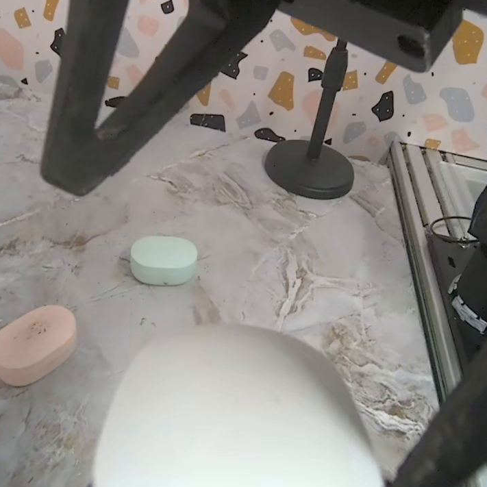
Fingers open to 70mm. Is the mint green case at pixel (x=164, y=259) too wide for them?
A) No
B) Yes
A)

Moving the white oval charging case at pixel (x=236, y=461) so it sits at the pink case at pixel (x=34, y=345): farther from the camera, or closer to the camera?
A) closer
B) farther
B)

If the mint green case at pixel (x=164, y=259) were pushed to the white oval charging case at pixel (x=236, y=461), would it move closer to the viewer or farther from the viewer?
A) closer
B) farther
A)

